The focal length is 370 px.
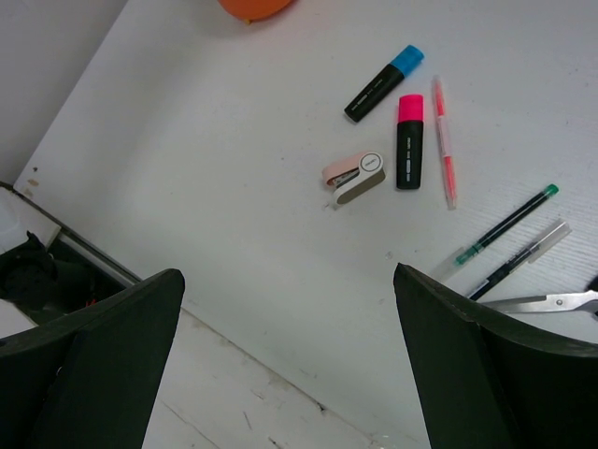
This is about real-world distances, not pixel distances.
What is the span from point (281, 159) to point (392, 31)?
209mm

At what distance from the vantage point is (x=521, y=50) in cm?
38.7

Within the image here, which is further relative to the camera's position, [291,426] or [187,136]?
[187,136]

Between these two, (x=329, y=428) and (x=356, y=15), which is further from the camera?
(x=356, y=15)

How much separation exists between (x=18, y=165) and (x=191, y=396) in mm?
552

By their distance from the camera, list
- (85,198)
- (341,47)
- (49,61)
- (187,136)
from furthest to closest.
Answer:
(49,61)
(85,198)
(187,136)
(341,47)

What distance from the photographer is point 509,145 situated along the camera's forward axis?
36.4cm

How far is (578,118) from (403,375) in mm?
296

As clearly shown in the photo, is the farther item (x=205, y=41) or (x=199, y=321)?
(x=205, y=41)

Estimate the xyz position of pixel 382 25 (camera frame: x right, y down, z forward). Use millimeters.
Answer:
(102, -251, 457)

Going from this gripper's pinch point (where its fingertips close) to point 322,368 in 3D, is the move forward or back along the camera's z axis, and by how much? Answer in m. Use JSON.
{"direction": "forward", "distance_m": 0.216}

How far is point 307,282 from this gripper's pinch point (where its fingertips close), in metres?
0.25

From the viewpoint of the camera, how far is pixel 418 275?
12.8 cm

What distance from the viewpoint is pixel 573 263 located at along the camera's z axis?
0.32 m

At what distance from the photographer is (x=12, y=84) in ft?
1.99

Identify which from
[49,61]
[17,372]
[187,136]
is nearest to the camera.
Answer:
[17,372]

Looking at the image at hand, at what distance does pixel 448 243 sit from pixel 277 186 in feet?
0.67

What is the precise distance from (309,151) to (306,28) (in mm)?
189

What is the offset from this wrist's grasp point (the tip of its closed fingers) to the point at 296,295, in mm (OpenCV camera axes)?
(1, 54, 247)

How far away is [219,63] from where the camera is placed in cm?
53.8

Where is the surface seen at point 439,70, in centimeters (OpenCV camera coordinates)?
(15.7, -17.6, 41.3)

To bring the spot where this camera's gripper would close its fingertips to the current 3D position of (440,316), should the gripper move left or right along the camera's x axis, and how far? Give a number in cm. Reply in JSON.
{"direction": "right", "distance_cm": 4.3}

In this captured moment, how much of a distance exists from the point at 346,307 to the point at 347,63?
0.30 m

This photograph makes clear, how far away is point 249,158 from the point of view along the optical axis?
0.47 m

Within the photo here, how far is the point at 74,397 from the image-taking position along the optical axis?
79 millimetres

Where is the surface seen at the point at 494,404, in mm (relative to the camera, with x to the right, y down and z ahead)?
(39, 35, 73)

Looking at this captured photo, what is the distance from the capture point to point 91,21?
66.3cm
